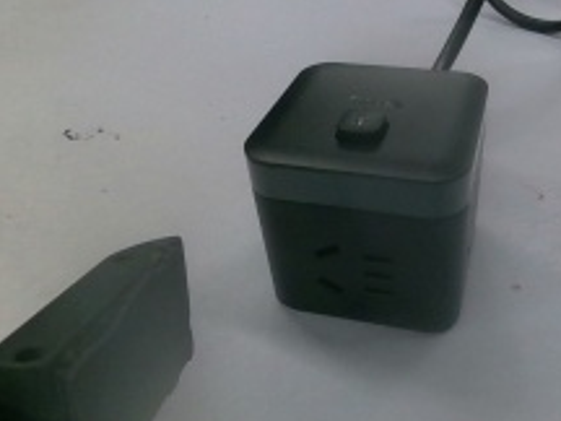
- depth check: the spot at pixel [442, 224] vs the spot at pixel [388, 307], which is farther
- The spot at pixel [388, 307], by depth.
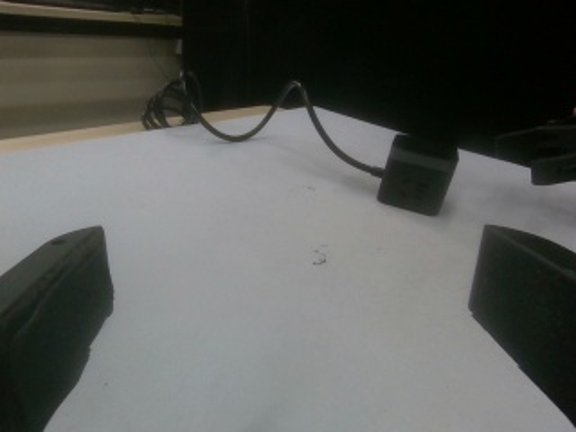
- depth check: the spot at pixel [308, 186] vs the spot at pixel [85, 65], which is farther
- The spot at pixel [85, 65], by depth.
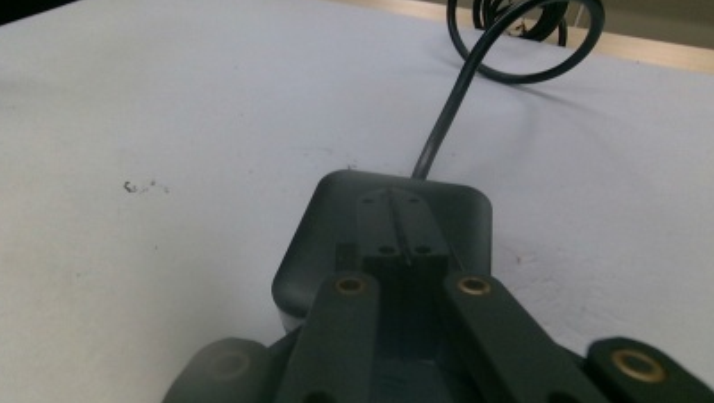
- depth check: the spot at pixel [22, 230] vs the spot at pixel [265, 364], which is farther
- The spot at pixel [22, 230], by depth.
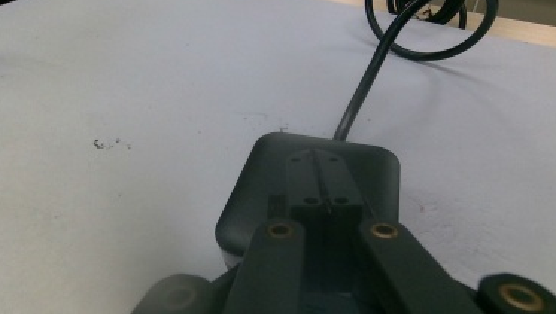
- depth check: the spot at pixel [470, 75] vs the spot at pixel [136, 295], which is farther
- The spot at pixel [470, 75], by depth.
